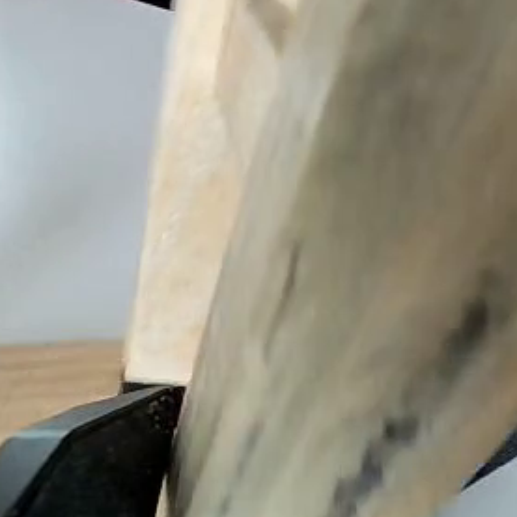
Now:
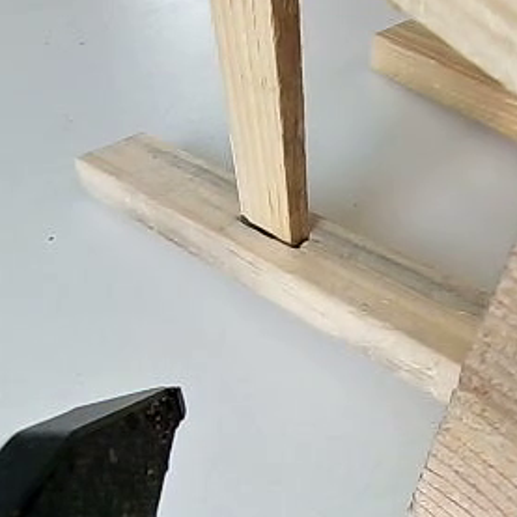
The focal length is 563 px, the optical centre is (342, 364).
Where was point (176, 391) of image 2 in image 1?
on the gripper
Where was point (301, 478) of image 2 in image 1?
out of view
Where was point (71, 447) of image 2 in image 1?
on the gripper
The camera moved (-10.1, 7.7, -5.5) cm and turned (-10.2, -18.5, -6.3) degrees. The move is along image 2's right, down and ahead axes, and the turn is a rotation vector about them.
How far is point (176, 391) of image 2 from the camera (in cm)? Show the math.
In image 1: it moves with the camera, so can't triangulate
Estimated depth ≈ 10.1 cm
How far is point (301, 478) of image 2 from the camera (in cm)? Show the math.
In image 1: out of view, so can't triangulate
Estimated depth ≈ 17.4 cm
